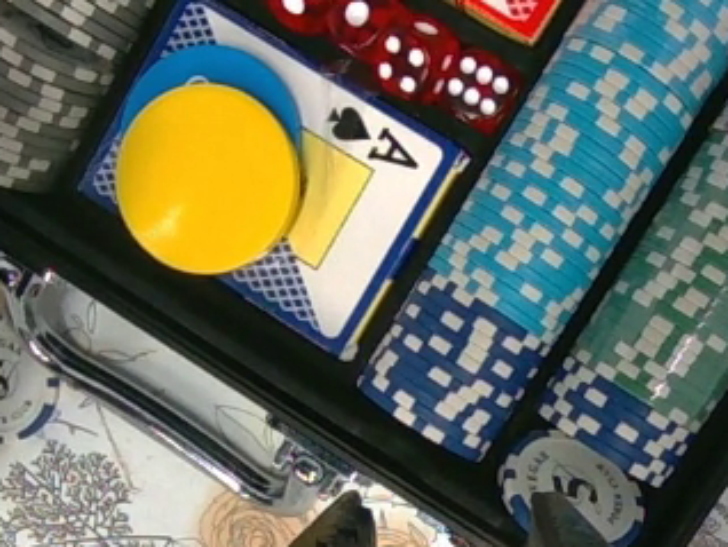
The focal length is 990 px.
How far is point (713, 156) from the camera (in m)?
0.243
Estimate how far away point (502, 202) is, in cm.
24.6
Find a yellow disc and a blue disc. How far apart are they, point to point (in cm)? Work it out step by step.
Yellow disc: pixel (207, 156), depth ~ 26.1 cm
Blue disc: pixel (220, 65), depth ~ 26.5 cm
Offset in the image plane ~ 2.6 cm
Depth offset = 26.5 - 26.1 = 0.4 cm
Total distance = sqrt(offset in the image plane**2 + depth offset**2) = sqrt(2.6**2 + 0.4**2) = 2.6 cm
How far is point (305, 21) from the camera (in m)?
0.272
